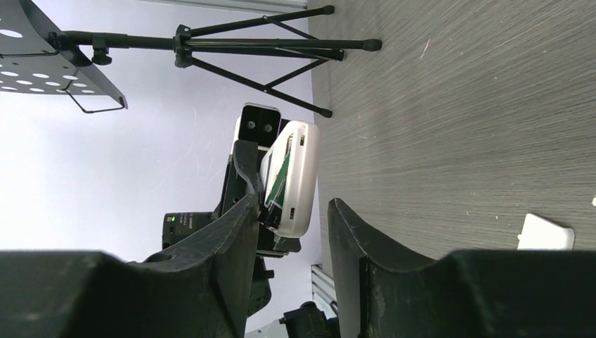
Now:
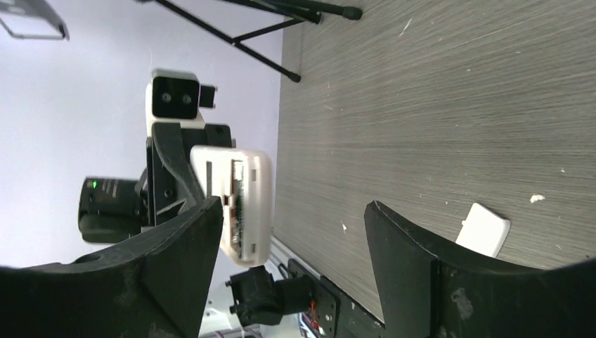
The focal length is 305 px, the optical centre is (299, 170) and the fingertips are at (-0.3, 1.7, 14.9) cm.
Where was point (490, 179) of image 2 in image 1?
[540, 186]
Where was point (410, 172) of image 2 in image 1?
[452, 189]
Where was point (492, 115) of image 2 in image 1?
[529, 118]
